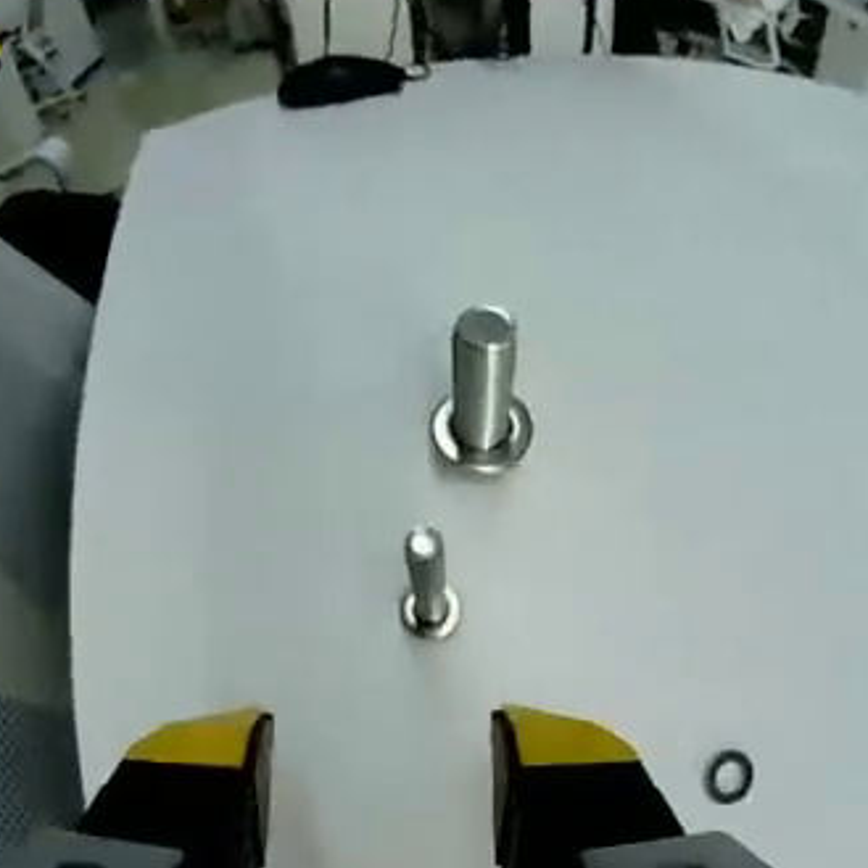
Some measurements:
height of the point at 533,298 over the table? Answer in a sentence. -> Measured up from the table, the point at 533,298 is at 0.0 centimeters.
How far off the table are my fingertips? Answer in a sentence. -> The tool tip's height over the table is 4.1 centimeters.
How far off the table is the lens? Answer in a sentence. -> The camera is 17.9 centimeters above the table.
